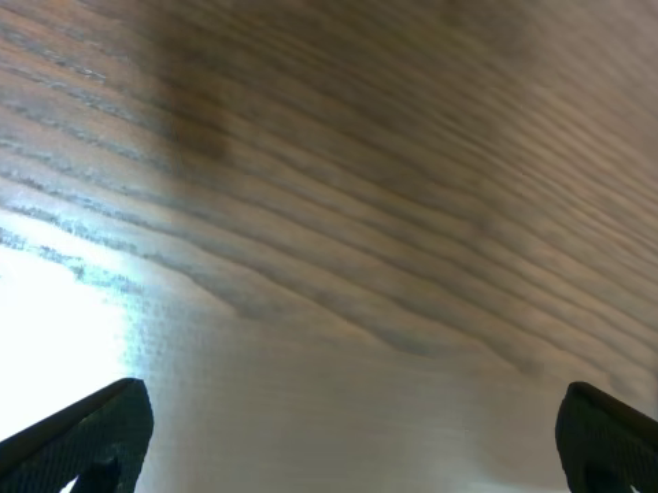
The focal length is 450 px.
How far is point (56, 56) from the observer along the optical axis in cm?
14.4

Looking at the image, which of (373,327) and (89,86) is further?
(373,327)

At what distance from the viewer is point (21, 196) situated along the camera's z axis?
0.500 ft

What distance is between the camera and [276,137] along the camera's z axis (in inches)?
6.72

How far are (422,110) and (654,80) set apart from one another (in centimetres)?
13.2

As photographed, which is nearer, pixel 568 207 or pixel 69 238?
pixel 69 238

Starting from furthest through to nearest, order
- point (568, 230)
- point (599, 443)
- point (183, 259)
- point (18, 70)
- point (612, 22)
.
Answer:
point (568, 230)
point (612, 22)
point (183, 259)
point (18, 70)
point (599, 443)

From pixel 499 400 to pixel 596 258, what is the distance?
0.319 feet

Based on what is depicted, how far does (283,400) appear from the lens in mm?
207

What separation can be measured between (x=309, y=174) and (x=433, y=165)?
0.056m

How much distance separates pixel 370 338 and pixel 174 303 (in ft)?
0.293

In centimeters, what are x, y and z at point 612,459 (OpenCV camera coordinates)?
(4.9, 3.7, 7.4)

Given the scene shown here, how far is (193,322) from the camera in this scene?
0.183 m

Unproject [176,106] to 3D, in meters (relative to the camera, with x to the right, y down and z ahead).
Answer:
(-0.053, -0.049, 0.158)

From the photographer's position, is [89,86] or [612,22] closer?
[89,86]

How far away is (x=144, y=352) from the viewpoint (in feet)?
0.593

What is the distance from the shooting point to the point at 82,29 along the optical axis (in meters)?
0.144

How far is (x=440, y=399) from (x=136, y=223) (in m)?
0.173

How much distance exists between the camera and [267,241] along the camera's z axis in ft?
0.597

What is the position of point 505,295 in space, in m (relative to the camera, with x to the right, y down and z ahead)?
(0.092, 0.025, 0.228)

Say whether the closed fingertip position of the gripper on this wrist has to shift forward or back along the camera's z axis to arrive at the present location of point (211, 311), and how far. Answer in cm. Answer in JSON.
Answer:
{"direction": "forward", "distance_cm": 8.9}

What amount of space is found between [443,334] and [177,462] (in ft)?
0.451

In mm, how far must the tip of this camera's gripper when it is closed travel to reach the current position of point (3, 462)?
58

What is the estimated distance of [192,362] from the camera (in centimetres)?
18.8

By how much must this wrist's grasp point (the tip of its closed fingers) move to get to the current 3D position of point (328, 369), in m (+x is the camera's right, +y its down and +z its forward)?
(-0.004, 0.024, 0.114)

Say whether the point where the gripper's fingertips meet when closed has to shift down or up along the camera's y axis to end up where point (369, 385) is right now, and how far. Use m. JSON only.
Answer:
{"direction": "down", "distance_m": 0.035}

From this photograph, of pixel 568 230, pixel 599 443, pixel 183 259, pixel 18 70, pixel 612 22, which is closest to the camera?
pixel 599 443
